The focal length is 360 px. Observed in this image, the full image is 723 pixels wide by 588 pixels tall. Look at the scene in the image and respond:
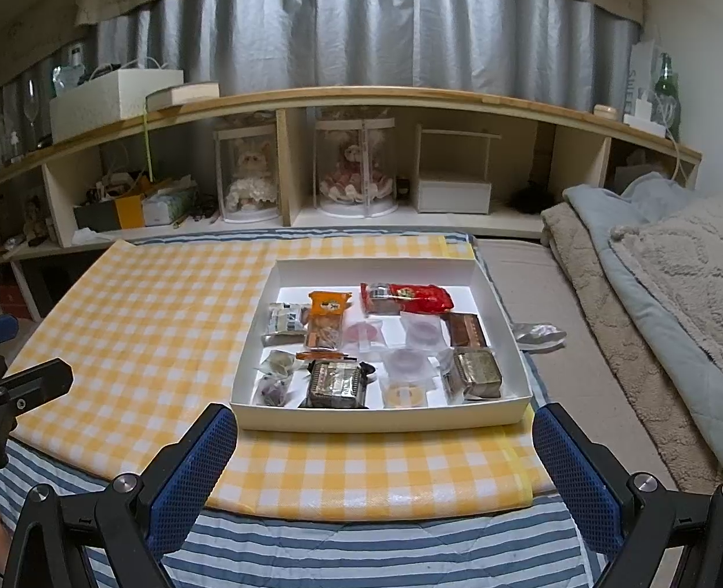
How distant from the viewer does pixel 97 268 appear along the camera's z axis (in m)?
0.56

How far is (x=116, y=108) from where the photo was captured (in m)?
0.55

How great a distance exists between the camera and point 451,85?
79.7 cm

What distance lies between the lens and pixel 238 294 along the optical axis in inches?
21.27

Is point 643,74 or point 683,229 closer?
point 683,229

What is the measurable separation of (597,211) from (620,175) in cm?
32.4

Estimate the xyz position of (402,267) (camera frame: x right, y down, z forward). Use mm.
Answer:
(62, -40, 541)

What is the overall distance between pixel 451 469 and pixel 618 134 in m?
0.75

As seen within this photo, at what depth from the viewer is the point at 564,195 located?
64.9 centimetres

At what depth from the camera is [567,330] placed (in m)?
0.49

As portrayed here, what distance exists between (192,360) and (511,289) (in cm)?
50.9

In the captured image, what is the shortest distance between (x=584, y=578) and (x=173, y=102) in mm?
904

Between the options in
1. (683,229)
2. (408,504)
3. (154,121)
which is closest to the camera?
(408,504)

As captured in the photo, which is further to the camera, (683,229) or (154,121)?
(154,121)

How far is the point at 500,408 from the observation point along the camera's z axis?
1.068ft

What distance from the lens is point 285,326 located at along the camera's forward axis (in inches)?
17.77

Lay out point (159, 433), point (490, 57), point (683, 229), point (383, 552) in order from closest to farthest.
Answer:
point (383, 552) < point (159, 433) < point (683, 229) < point (490, 57)

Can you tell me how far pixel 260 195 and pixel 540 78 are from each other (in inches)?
31.84

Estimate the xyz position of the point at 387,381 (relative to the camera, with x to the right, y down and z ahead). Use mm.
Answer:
(29, 98, 394)

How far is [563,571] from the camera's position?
0.20 m

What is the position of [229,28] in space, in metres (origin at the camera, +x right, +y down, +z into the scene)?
(-0.367, -0.713, 0.719)

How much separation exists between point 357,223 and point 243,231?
0.23 m
